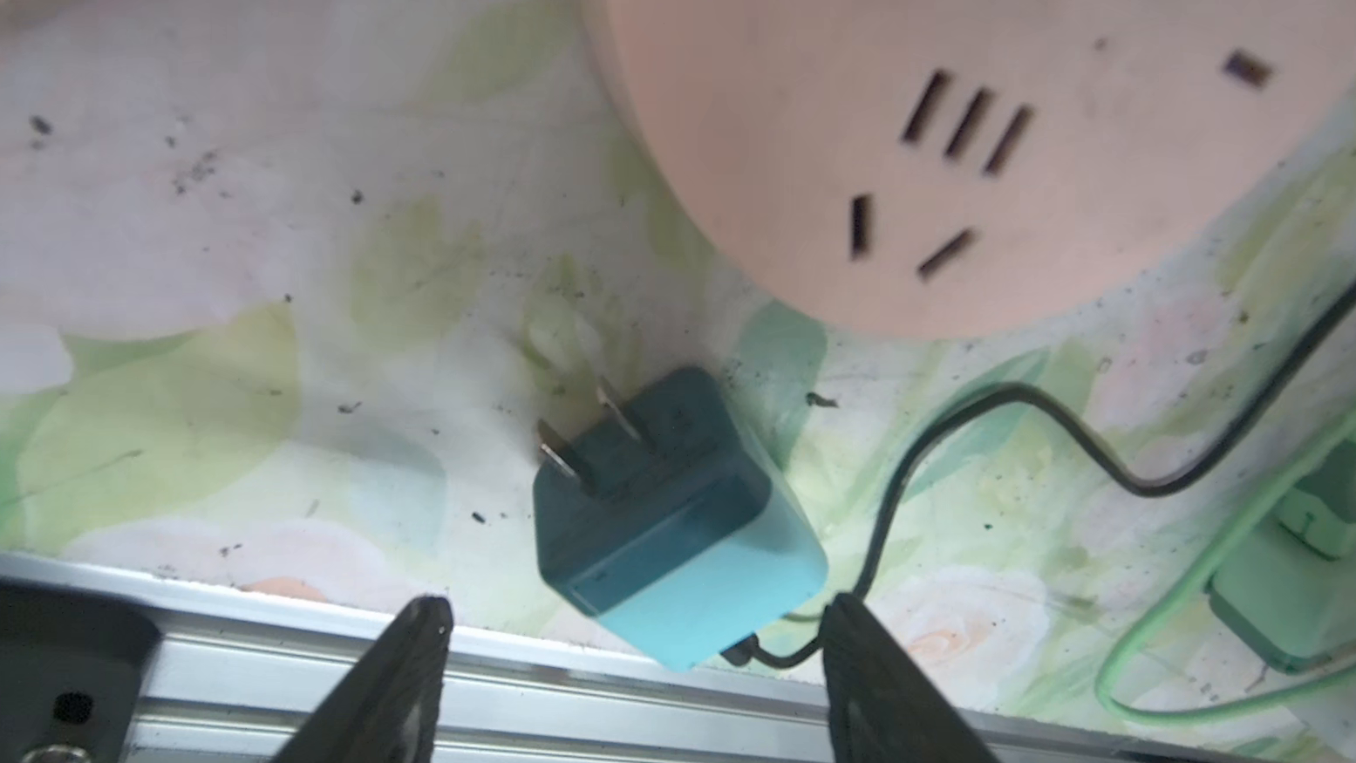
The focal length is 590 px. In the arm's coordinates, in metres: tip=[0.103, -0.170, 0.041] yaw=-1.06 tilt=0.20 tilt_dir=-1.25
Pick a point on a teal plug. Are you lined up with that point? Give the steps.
Teal plug: pixel (677, 548)
Spot straight below the gripper: (622, 593)
Gap right in the image ≈ 0.008 m
Gap up in the image ≈ 0.009 m
Image right, in the arm's axes = (cos(yaw), sin(yaw)) = (cos(-1.06), sin(-1.06)) = (0.489, -0.872)
Image up, in the arm's axes = (-sin(yaw), cos(yaw)) = (0.872, 0.489)
Move = gap right × image right + gap up × image up = 0.008 × (0.489, -0.872) + 0.009 × (0.872, 0.489) = (0.012, -0.003) m
Goal = tip + move = (0.103, -0.170) + (0.012, -0.003) = (0.115, -0.173) m
Distance to move = √(0.012² + (-0.003)²) = 0.012 m
Lined up (within 0.02 m)? 0.012 < 0.02, so yes
